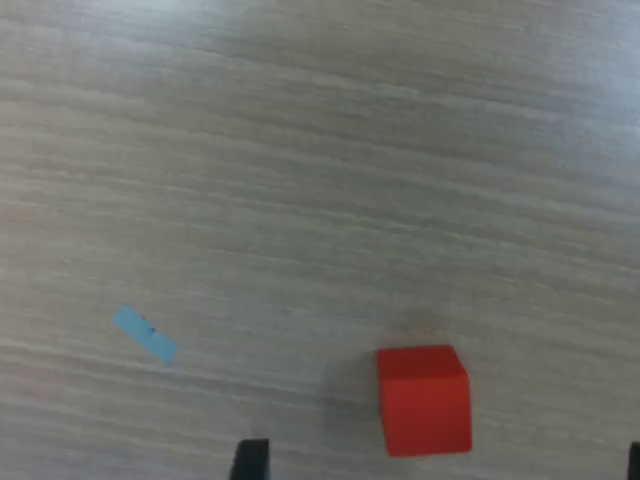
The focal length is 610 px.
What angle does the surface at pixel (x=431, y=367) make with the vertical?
1°
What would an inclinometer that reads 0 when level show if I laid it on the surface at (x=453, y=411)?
2°
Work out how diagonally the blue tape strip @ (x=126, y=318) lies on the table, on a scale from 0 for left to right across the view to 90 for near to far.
43°
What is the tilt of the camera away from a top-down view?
11°
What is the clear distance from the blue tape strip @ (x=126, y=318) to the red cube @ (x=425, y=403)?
2.6 inches
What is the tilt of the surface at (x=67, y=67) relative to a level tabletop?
0°
